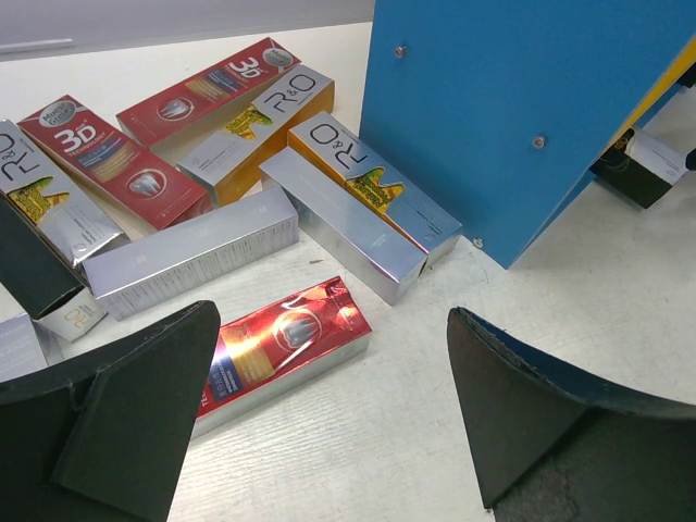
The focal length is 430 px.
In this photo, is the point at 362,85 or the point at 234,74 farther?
the point at 362,85

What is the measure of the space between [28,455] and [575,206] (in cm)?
48.5

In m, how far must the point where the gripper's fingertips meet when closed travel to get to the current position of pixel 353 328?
0.169

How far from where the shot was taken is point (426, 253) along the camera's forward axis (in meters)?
0.354

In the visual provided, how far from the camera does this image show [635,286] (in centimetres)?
39.9

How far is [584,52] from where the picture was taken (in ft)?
0.781

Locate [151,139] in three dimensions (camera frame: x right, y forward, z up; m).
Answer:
(-0.181, 0.397, 0.118)

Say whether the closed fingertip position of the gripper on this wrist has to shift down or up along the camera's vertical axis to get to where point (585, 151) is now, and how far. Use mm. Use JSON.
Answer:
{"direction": "up", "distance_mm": 91}

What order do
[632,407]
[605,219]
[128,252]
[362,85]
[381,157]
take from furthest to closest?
1. [362,85]
2. [605,219]
3. [381,157]
4. [128,252]
5. [632,407]

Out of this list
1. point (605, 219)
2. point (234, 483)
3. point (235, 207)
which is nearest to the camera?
point (234, 483)

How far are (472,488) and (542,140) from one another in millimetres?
249

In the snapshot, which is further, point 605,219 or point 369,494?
point 605,219

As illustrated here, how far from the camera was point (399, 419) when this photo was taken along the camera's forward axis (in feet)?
1.065

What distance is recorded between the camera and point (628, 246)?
16.59 inches

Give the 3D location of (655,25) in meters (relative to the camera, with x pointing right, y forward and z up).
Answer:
(0.152, 0.208, 0.118)

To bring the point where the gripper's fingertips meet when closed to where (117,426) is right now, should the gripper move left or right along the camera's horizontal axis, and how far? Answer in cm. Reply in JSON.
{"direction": "left", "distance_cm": 4.1}

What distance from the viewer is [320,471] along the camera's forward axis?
303mm

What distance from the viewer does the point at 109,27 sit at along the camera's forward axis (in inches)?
20.67

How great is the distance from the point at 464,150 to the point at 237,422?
27.6cm

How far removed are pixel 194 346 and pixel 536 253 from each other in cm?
36.4

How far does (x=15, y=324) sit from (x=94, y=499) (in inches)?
11.50

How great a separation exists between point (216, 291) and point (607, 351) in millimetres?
339

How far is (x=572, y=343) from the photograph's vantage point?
0.366 metres

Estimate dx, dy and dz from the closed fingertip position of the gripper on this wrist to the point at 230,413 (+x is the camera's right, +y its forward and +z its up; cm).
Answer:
(-7.7, 15.3, -8.8)

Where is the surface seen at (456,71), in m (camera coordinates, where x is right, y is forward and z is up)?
(0.080, 0.308, 0.141)

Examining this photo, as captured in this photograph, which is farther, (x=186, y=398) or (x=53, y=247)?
(x=53, y=247)

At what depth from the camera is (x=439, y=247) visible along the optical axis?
0.365 metres
